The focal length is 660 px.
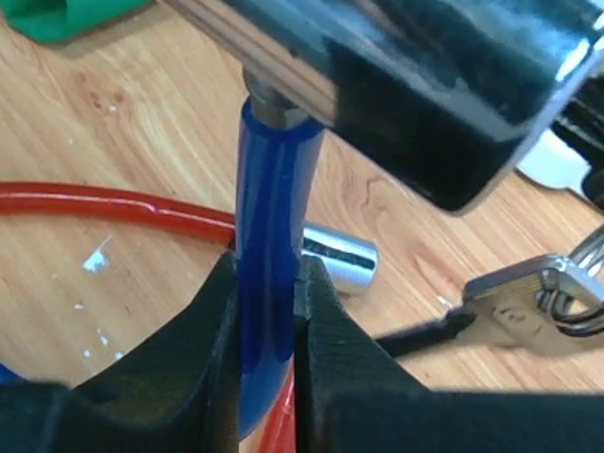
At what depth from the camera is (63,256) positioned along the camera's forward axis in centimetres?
25.1

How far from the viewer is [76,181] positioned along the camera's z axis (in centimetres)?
26.9

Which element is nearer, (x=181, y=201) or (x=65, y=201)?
(x=65, y=201)

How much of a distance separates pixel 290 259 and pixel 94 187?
0.571 feet

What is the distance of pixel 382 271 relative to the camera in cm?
30.9

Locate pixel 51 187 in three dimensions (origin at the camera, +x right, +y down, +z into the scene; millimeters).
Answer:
(-96, -15, 254)

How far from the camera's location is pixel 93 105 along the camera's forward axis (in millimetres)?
293

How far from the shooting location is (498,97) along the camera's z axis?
49 mm

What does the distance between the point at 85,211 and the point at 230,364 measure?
0.569 feet

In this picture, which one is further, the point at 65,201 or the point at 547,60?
the point at 65,201

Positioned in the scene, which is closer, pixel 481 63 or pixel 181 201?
pixel 481 63

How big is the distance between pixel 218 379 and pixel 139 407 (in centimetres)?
2.3

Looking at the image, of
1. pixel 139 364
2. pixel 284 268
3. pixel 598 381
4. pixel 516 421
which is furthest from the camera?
pixel 598 381

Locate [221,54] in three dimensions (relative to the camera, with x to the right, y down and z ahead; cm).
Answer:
(-4.2, -9.0, 34.3)

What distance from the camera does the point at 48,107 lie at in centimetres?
28.3

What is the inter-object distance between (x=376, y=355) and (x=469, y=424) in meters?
0.06

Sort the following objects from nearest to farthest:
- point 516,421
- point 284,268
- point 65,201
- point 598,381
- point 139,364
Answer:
point 516,421 → point 139,364 → point 284,268 → point 65,201 → point 598,381

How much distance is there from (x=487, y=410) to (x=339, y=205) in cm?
28.8

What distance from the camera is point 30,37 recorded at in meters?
0.30

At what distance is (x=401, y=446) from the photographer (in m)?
0.03

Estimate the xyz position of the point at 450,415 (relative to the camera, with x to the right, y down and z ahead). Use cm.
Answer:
(0.7, 0.9, 3.4)

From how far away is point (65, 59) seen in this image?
0.30 metres

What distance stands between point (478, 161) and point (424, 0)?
13 mm
